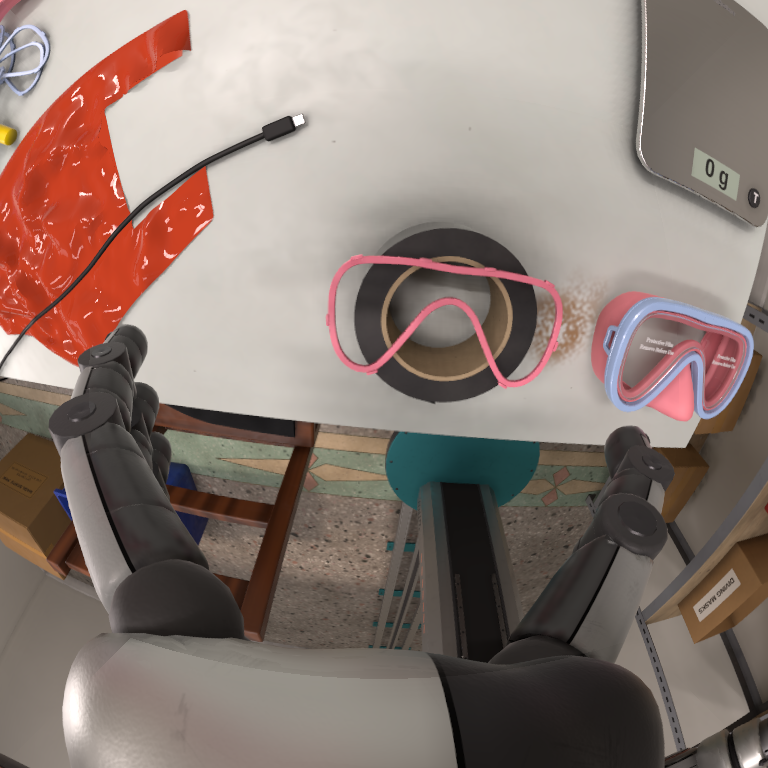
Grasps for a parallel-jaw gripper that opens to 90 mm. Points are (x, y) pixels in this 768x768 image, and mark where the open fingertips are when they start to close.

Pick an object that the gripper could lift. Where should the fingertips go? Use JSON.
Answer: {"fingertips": [[398, 220], [439, 309]]}

